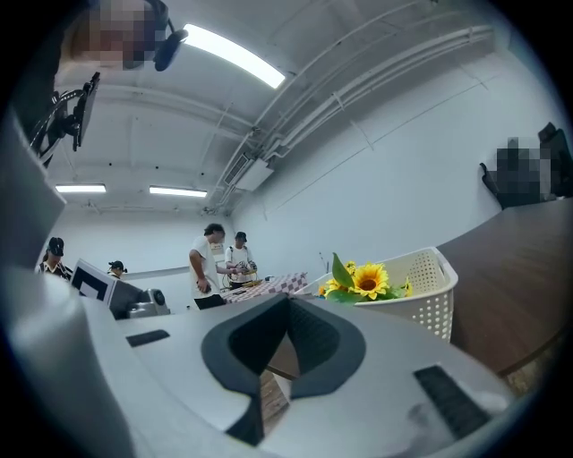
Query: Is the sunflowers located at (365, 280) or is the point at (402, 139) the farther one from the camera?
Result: point at (402, 139)
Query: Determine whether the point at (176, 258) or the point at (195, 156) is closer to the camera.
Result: point at (195, 156)
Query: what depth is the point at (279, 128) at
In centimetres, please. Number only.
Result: 205
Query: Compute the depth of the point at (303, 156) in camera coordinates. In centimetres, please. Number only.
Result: 238
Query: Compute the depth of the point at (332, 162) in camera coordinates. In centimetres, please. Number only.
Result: 201
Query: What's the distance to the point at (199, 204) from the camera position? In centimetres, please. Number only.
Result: 348
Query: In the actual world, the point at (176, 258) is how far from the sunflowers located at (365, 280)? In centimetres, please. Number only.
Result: 404
